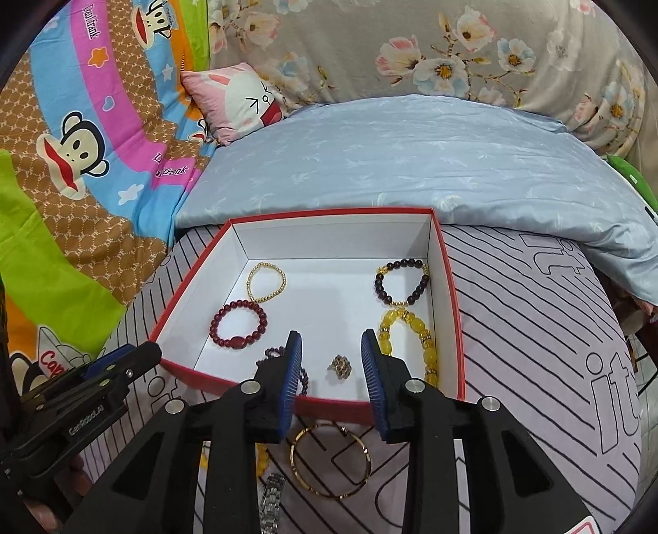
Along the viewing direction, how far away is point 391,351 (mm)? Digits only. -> 200
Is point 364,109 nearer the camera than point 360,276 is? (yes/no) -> no
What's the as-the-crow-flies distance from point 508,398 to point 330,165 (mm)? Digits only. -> 418
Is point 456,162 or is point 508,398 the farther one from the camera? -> point 456,162
